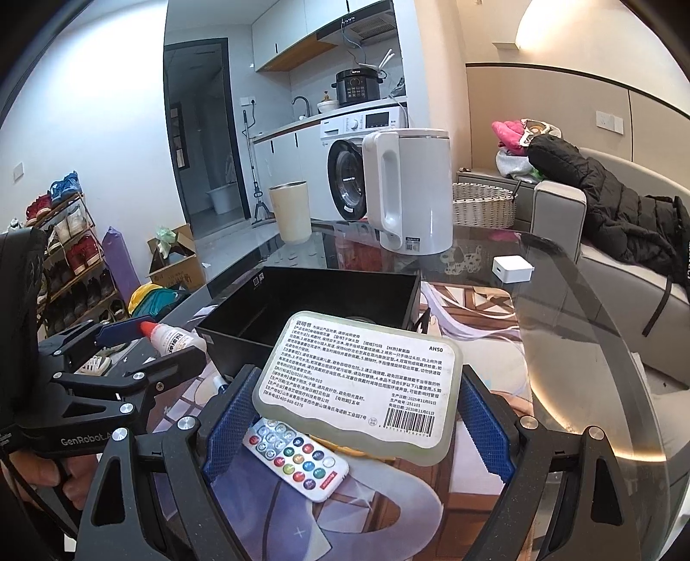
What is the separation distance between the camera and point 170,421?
0.630 feet

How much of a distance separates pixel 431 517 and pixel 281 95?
3.09 metres

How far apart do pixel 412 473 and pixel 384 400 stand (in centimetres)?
11.1

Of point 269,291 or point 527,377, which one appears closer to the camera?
point 527,377

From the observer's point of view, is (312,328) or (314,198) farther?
(314,198)

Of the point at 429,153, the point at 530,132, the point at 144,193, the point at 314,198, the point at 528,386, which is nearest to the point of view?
the point at 528,386

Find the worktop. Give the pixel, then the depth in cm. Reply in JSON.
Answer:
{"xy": [574, 328], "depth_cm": 25.0}

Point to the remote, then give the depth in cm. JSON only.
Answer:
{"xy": [298, 460], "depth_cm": 16.3}

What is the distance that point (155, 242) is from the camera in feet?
4.33

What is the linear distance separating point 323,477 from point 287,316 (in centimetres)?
19.9

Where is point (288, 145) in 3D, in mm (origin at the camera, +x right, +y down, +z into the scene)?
(-555, -1225, 1810)

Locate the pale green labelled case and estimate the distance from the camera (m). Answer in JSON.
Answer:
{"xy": [360, 380], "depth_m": 0.096}

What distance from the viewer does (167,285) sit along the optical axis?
1.26 m

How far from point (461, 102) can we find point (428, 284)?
1.42 metres

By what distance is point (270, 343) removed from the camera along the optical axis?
0.28 metres

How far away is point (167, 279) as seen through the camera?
1.24 metres

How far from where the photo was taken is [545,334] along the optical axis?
0.25 metres

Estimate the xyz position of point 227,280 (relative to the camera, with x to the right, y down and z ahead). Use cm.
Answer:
(-24.1, -3.5, 45.0)

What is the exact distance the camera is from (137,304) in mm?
635

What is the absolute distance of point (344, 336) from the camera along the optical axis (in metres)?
0.11
